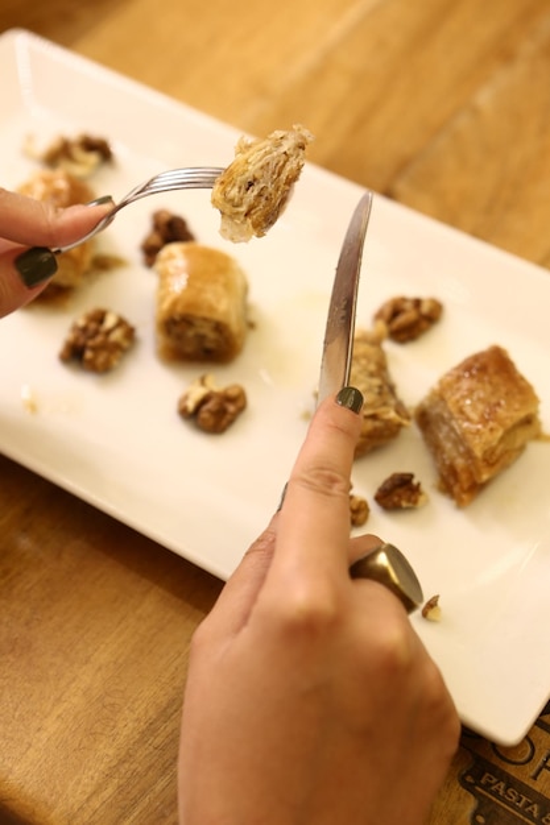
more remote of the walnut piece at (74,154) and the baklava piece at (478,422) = walnut piece
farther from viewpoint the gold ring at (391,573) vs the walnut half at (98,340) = walnut half
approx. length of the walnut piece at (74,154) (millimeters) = 35
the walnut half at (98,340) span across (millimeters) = 23
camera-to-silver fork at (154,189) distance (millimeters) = 497
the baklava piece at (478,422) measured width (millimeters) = 42
